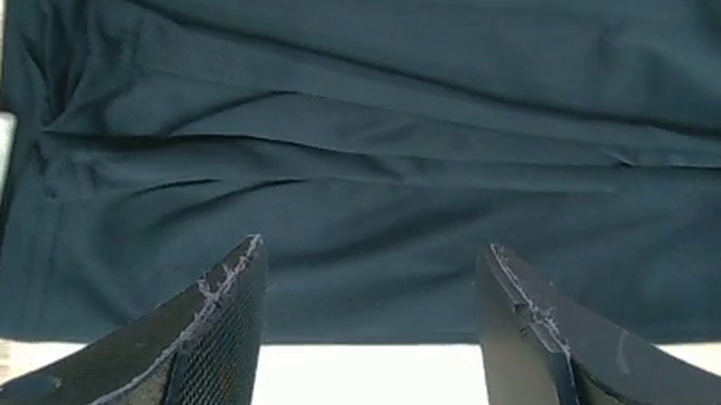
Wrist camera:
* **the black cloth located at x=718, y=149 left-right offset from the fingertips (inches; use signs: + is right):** +6.8
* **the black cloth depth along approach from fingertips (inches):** 6.1
